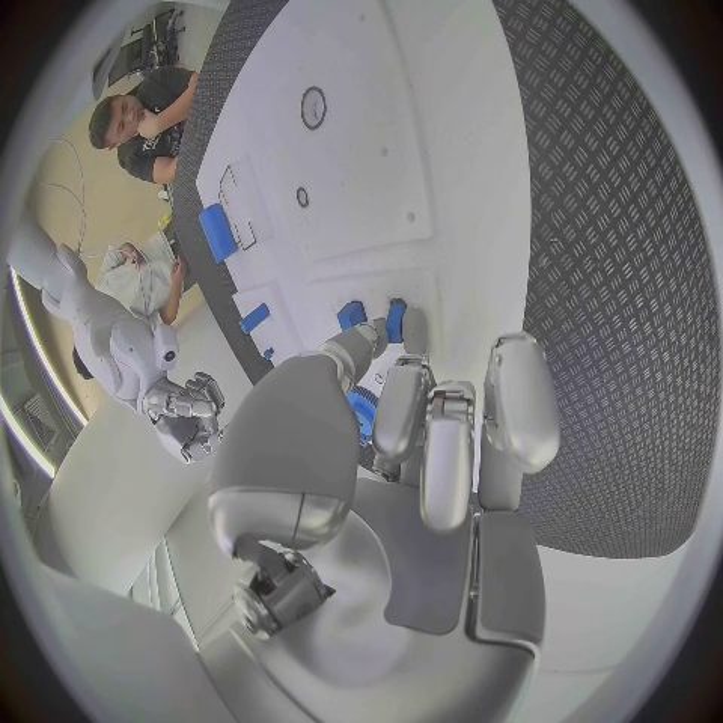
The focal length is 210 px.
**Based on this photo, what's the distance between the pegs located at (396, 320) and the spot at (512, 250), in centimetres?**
It's about 7.3 centimetres.

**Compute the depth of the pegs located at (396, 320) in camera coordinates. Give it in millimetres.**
It's 124 millimetres away.

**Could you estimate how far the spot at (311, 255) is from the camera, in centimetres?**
The camera is 15.3 centimetres from the spot at (311, 255).

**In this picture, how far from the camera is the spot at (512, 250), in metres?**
The depth is 0.079 metres.

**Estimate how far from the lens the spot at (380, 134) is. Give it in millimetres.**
That's 80 millimetres.

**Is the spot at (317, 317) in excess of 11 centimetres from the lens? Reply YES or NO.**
YES.

